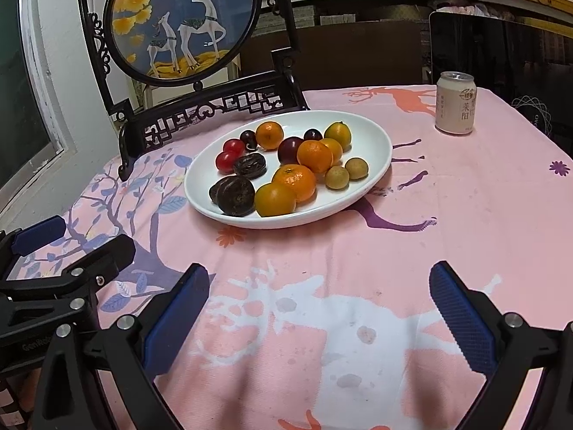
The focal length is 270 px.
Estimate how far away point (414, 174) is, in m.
0.299
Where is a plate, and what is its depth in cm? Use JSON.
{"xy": [371, 143], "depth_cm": 33.4}
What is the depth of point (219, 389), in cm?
13.5
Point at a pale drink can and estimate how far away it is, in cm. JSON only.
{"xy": [455, 89], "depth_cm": 33.1}
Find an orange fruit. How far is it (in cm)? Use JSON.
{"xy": [297, 177], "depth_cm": 26.0}
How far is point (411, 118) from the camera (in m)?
0.434
